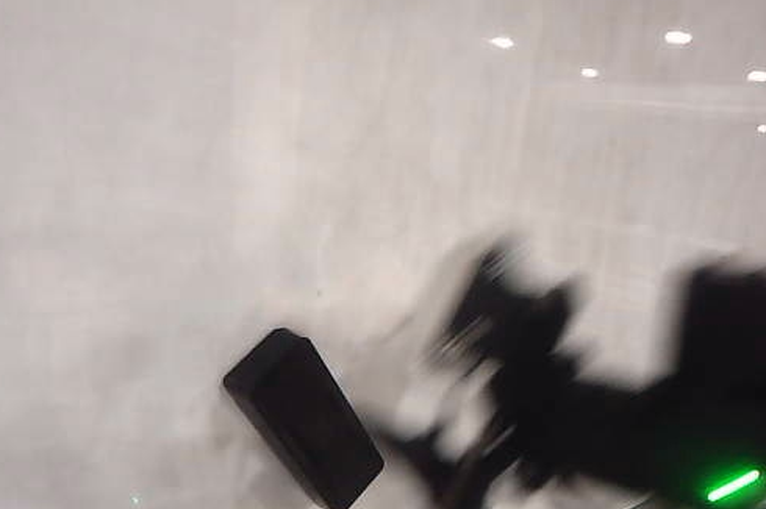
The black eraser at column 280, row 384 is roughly 55 mm across.
